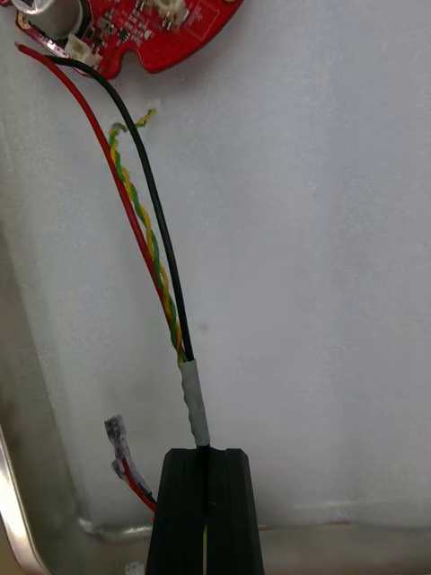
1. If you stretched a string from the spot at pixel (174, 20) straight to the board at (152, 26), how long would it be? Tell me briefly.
approx 7mm
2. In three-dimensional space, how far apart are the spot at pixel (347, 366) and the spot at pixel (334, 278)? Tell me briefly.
Around 40mm, point to point.
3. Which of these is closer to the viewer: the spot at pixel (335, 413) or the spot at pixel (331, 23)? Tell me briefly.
The nearer one is the spot at pixel (331, 23).
